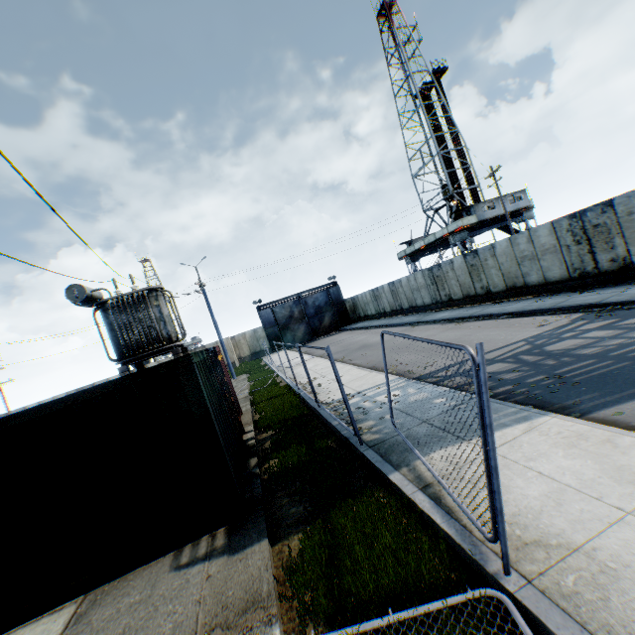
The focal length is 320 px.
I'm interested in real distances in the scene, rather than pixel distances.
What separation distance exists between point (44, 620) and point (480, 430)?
6704 millimetres

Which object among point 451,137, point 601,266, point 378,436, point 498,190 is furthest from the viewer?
point 451,137

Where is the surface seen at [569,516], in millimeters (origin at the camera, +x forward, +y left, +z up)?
(3412, -2703, -2138)

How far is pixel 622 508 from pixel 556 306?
1200 cm

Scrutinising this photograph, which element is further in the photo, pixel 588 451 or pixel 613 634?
pixel 588 451

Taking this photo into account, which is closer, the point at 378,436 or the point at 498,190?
the point at 378,436

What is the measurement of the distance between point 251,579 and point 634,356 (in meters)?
8.58

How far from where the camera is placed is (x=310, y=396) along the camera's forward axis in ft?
37.5

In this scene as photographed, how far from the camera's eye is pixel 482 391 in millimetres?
3006

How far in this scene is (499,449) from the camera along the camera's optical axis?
4.95m

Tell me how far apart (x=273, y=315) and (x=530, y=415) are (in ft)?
116

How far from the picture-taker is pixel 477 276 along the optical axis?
20203mm

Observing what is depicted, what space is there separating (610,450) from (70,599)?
810 cm

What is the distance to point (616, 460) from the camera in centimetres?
394

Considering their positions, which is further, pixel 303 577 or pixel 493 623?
pixel 303 577

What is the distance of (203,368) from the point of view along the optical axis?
670 centimetres

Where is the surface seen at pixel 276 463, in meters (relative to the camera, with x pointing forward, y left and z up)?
(7.68, 1.00, -3.54)

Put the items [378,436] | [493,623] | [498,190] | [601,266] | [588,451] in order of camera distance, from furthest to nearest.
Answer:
[498,190] → [601,266] → [378,436] → [588,451] → [493,623]

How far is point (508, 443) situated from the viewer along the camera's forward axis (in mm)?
5047

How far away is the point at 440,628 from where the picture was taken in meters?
2.87

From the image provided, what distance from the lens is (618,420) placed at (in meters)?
5.00

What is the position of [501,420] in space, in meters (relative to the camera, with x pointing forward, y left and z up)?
(5.79, -3.36, -1.87)

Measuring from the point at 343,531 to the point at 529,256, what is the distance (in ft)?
56.5
